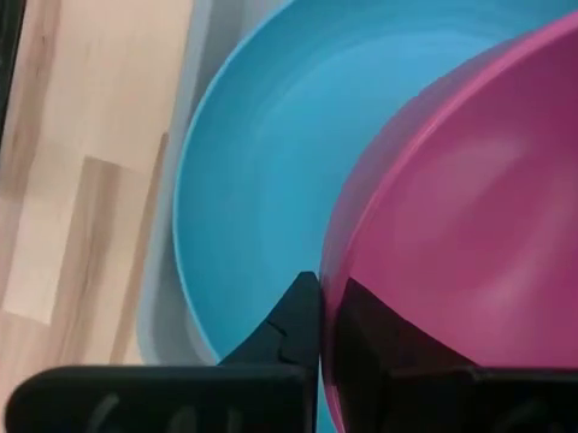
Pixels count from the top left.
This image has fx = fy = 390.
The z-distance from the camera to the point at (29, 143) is 0.233 m.
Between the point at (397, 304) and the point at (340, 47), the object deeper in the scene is the point at (340, 47).
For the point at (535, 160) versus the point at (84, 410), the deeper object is the point at (535, 160).
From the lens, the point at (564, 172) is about 0.128 m away.
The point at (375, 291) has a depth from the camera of 0.124 m.
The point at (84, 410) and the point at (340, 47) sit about 0.211 m from each other.
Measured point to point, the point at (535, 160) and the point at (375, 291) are 0.067 m apart.
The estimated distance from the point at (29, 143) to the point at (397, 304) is 0.231 m.
